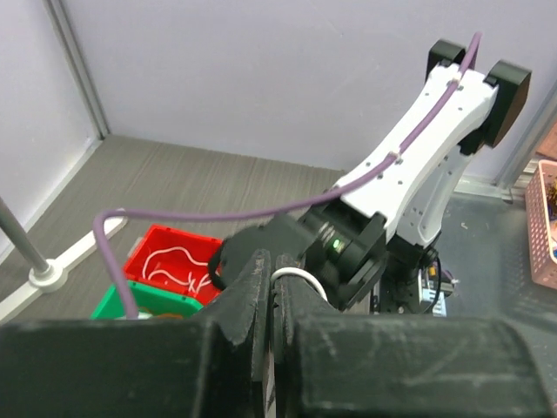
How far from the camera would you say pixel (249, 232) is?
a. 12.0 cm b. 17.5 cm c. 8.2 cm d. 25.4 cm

d

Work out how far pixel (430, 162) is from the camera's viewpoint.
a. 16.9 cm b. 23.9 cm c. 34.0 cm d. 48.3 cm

c

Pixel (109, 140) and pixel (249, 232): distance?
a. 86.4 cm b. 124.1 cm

a

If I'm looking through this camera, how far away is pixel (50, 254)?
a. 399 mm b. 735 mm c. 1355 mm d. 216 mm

b

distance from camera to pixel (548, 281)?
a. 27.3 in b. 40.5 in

a

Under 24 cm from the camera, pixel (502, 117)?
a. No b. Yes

a

